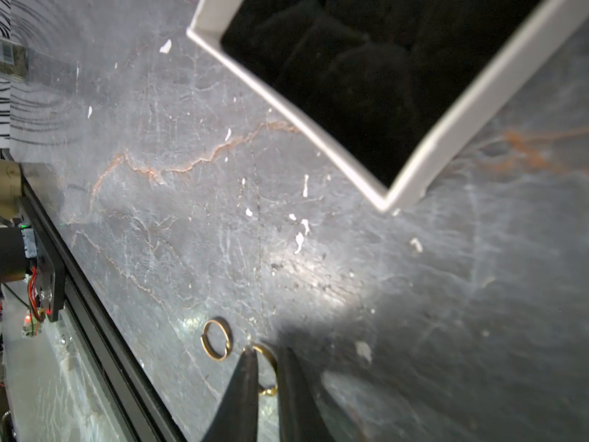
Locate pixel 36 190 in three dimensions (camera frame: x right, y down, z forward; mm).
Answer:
(-352, -39, 299)

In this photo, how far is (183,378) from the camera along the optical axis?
13.6 cm

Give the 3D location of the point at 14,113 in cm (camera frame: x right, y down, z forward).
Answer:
(-45.0, -16.1, 34.8)

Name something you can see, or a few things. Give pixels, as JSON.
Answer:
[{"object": "box", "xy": [415, 179]}, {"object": "ring", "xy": [263, 348]}]

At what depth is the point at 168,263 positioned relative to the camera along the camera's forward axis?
0.139 metres

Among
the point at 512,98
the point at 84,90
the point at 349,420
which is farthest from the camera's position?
the point at 84,90

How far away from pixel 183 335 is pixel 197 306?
23mm

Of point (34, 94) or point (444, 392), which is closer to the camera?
point (444, 392)

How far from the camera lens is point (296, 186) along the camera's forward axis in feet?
0.303

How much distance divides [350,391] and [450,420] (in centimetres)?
2.7

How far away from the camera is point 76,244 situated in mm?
221

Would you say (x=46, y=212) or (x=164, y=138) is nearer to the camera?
(x=164, y=138)

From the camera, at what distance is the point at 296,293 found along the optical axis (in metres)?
0.094

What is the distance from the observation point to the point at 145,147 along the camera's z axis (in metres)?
0.146

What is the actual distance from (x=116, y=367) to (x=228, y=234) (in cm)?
16.2

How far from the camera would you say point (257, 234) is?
0.337 feet

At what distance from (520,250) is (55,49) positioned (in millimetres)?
384

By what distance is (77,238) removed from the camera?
0.219m
